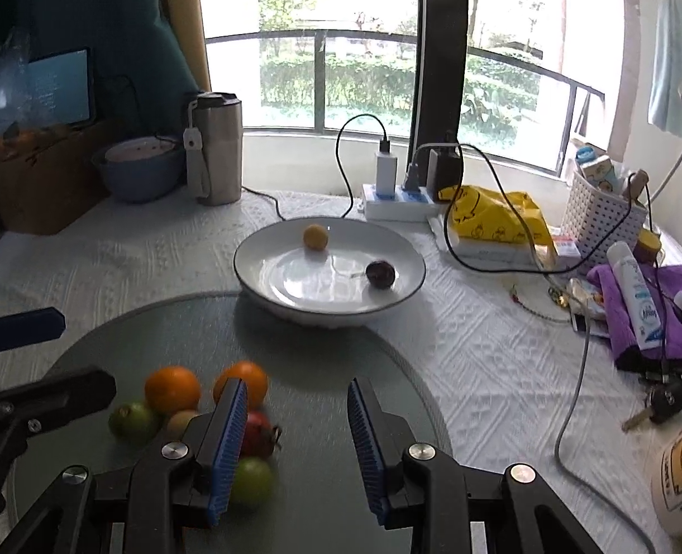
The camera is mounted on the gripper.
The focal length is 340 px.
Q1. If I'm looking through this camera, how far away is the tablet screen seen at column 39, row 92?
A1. 348mm

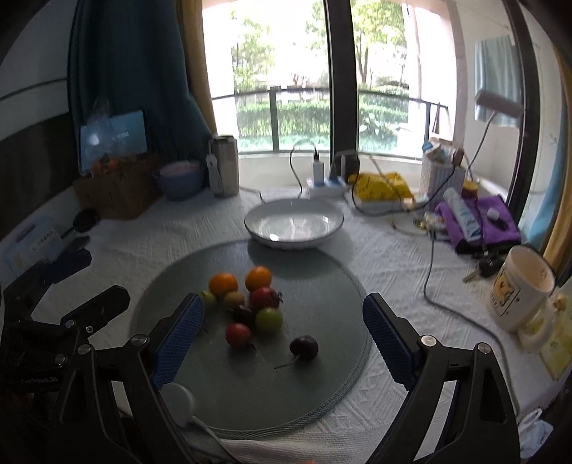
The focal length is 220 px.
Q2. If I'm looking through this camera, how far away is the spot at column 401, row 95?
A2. 1596mm

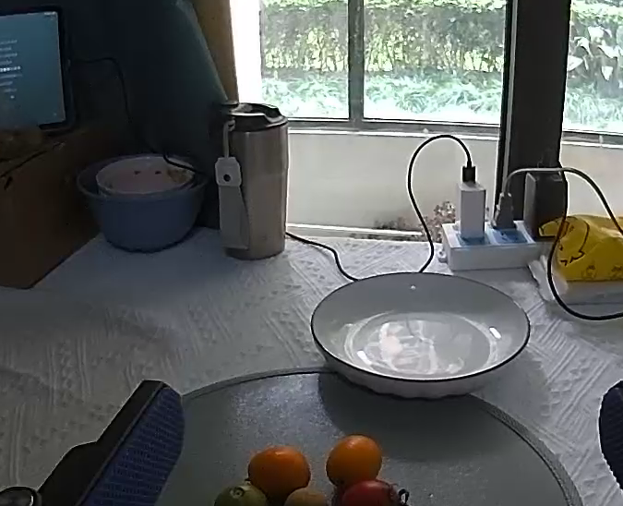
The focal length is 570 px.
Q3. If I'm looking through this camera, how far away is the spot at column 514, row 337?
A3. 439mm

